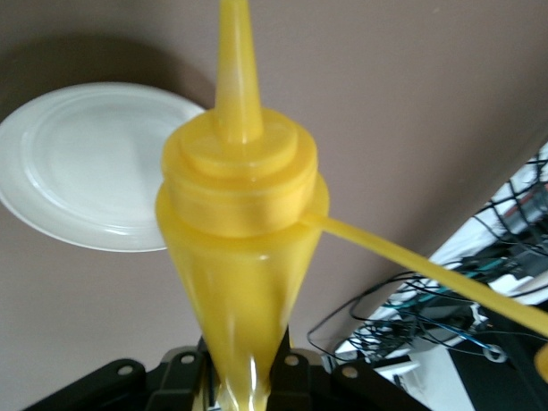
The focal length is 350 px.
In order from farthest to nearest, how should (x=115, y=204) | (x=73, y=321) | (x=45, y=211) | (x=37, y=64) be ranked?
(x=73, y=321), (x=115, y=204), (x=45, y=211), (x=37, y=64)

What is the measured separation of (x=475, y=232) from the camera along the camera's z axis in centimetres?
57.3

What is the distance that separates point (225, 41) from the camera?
3.25 inches

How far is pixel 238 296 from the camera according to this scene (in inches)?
3.30

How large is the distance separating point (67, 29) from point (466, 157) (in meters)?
0.406

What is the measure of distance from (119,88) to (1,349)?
0.563 metres

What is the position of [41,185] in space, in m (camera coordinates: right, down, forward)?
(-0.196, -0.017, 0.289)

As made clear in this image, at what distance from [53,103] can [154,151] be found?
8.3 centimetres

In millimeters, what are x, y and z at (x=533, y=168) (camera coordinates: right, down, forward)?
(341, -49, 452)

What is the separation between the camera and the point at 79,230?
0.332 meters

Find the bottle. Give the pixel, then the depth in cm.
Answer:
[240, 225], 7.7 cm

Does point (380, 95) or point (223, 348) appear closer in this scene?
point (223, 348)

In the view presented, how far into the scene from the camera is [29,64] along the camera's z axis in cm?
22.0

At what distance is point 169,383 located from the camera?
10.4 cm

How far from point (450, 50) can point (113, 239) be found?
14.05 inches

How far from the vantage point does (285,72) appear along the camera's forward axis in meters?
0.269

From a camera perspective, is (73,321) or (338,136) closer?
(338,136)

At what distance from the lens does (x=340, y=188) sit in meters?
0.401
